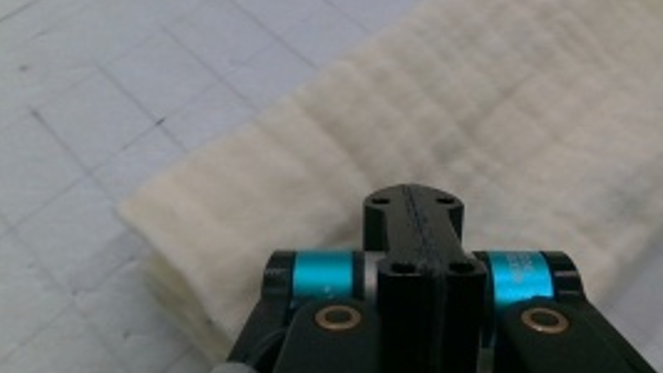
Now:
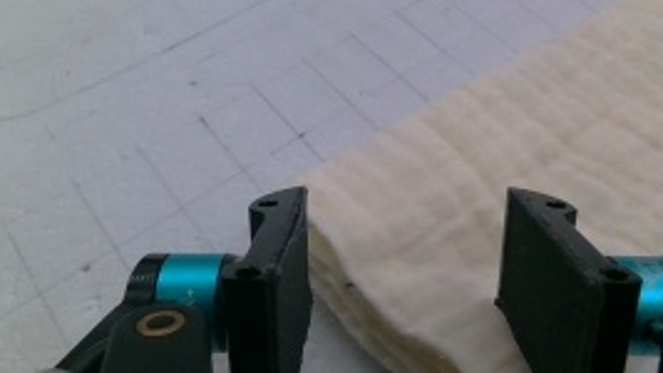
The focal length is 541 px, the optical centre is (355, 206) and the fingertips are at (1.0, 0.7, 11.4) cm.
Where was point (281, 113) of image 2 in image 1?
[135, 96]
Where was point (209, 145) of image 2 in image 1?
[45, 145]
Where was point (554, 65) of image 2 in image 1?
[458, 23]
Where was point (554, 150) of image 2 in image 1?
[455, 140]
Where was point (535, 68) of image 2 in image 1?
[435, 27]
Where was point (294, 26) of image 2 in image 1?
out of view
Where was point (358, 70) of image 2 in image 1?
[228, 35]
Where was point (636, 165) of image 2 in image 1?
[543, 151]
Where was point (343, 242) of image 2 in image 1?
[202, 274]
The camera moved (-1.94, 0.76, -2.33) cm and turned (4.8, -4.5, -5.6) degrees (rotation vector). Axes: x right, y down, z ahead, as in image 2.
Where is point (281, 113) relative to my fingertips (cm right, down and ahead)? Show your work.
In image 1: (135, 96)
Lens distortion: small
Corrected for the turn = (135, 96) rotated by (-4.8, 4.5, 5.6) degrees = (195, 127)
Shift in x = 195 − 281 = -86 px
Pixels from centre = 195 − 355 = -160 px
Depth = (focal length × move right − pixels from centre × move ahead) ÷ shift = (541 × (-1.94) − (-160) × (-2.33)) ÷ (-86) = (-1049.54 − 372.8) ÷ (-86) = -1422.34 ÷ (-86) = 16.5 cm
Right of the camera = (x − centre x) × depth ÷ focal length = (281 − 355) × 16.5 ÷ 541 = -2.3 cm
Down from the camera = (y − centre y) × depth ÷ focal length = (113 − 206) × 16.5 ÷ 541 = -2.8 cm
From the fingertips = (right, down, depth) − fingertips = (-2.3, -2.8, 16.5) − (1.0, 0.7, 11.4) = (-3.3, -3.5, 5.1) cm
Between the fingers? no
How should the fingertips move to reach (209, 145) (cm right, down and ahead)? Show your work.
In image 1: (45, 145)
Lens distortion: small
Corrected for the turn = (45, 145) rotated by (-4.8, 4.5, 5.6) degrees = (106, 166)
Shift in x = 106 − 209 = -103 px
Pixels from centre = 106 − 355 = -249 px
Depth = (focal length × move right − pixels from centre × move ahead) ÷ shift = (541 × (-1.94) − (-249) × (-2.33)) ÷ (-103) = (-1049.54 − 580.17) ÷ (-103) = -1629.71 ÷ (-103) = 15.8 cm
Right of the camera = (x − centre x) × depth ÷ focal length = (209 − 355) × 15.8 ÷ 541 = -4.3 cm
Down from the camera = (y − centre y) × depth ÷ focal length = (145 − 206) × 15.8 ÷ 541 = -1.8 cm
From the fingertips = (right, down, depth) − fingertips = (-4.3, -1.8, 15.8) − (1.0, 0.7, 11.4) = (-5.3, -2.5, 4.4) cm
Between the fingers? no
